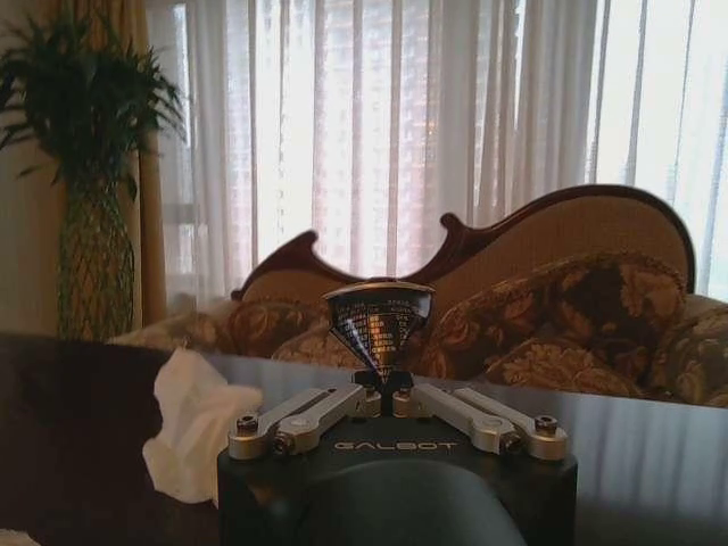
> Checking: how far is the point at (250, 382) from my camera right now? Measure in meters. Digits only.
0.428
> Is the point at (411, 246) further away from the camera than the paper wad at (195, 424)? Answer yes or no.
Yes
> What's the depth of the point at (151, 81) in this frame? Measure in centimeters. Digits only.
180.6
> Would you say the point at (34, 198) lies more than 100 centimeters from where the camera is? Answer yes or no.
Yes
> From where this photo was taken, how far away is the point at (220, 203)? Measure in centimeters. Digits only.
250.4
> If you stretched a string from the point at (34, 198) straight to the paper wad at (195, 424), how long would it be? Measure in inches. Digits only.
109.4
